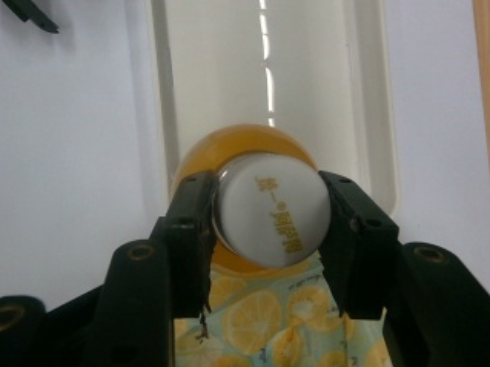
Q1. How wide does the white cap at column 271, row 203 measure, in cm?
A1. around 3.1 centimeters

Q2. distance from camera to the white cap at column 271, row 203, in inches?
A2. around 3.6 inches

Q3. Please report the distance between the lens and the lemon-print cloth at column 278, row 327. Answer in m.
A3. around 0.235 meters

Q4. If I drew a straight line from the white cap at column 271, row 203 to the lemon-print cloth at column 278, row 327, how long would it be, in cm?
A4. around 17.5 centimeters

